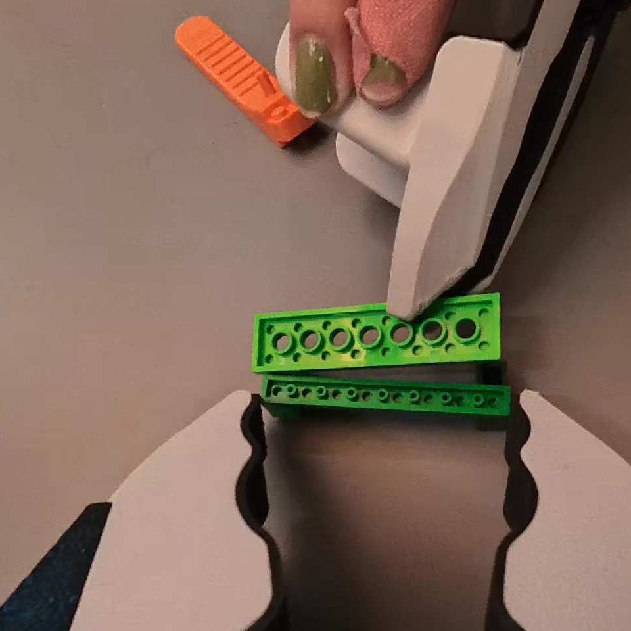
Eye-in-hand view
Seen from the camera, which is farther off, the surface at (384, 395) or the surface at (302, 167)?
I'd go with the surface at (302, 167).
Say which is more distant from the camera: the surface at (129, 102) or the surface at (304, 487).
The surface at (129, 102) is farther.
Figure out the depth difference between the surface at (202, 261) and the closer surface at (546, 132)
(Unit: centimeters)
4.3 centimeters more distance.
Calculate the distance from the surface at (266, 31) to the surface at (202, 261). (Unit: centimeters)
Approximately 9.8 centimeters.
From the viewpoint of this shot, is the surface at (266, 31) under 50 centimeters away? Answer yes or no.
Yes.
